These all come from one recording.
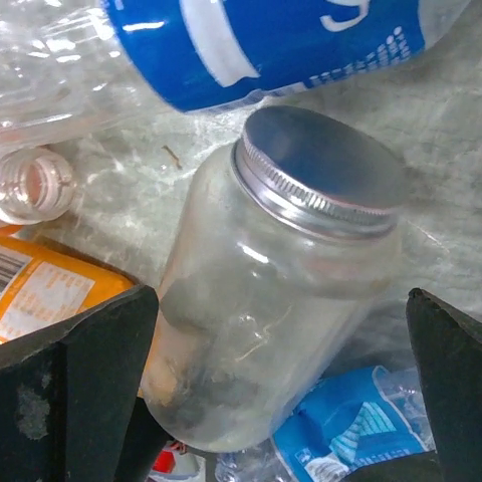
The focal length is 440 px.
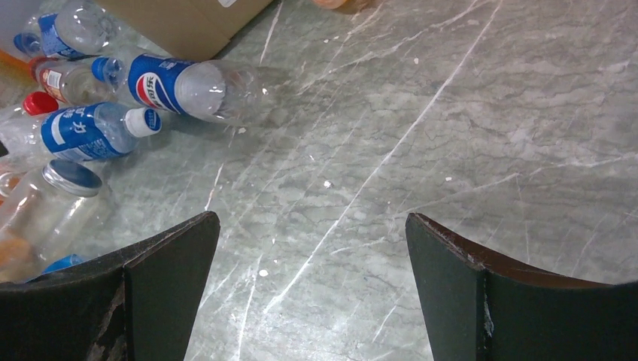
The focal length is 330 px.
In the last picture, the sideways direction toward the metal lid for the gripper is left.
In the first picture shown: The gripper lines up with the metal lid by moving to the right.
